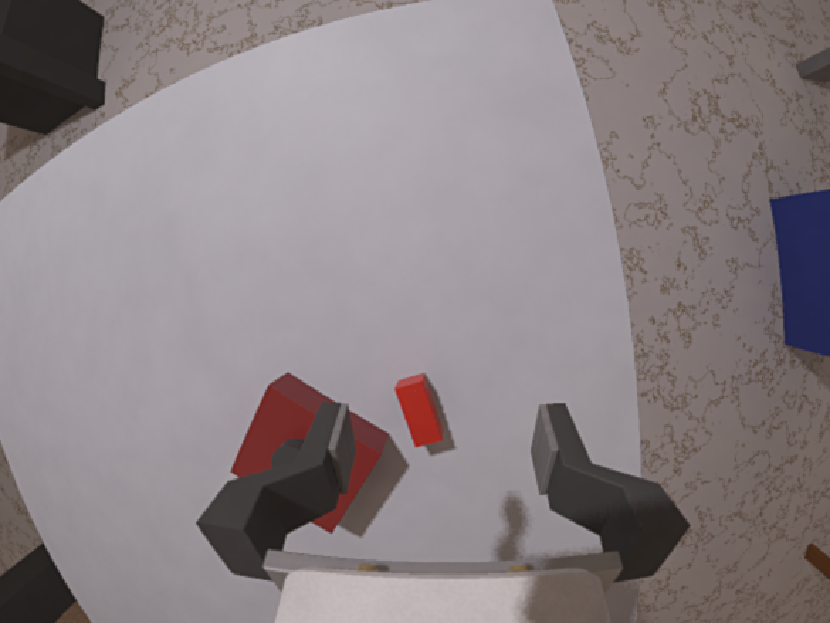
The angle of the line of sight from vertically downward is 7°.
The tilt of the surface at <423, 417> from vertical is 90°.
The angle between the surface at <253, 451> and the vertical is 90°.
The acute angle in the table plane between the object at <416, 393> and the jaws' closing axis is 72°.
